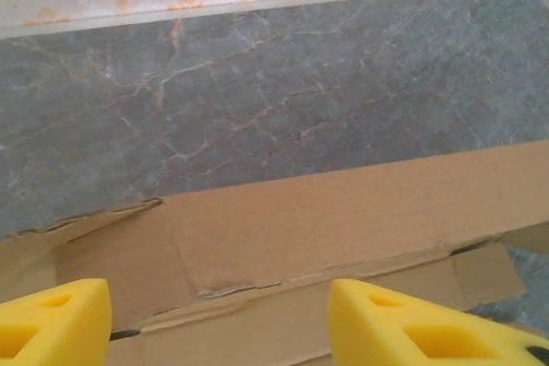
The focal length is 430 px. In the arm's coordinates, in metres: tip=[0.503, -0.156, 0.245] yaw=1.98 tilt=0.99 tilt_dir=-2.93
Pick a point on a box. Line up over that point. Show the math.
Box: pixel (219, 275)
Spot straight below the gripper: (127, 353)
Error right in the picture: about 0.019 m
Error up in the picture: about 0.019 m
Picture right, in the arm's axes = (cos(yaw), sin(yaw)) = (cos(1.98), sin(1.98)) = (-0.398, 0.917)
Picture up, in the arm's axes = (-sin(yaw), cos(yaw)) = (-0.917, -0.398)
Move = error right * picture right + error up * picture up = 0.019 * (-0.398, 0.917) + 0.019 * (-0.917, -0.398) = (-0.025, 0.010) m
Target = tip + move = (0.503, -0.156) + (-0.025, 0.010) = (0.478, -0.146) m
Distance to move = sqrt((-0.025)^2 + 0.010^2) = 0.027 m
Already lined up (within 0.02 m)? 0.027 >= 0.02, so no
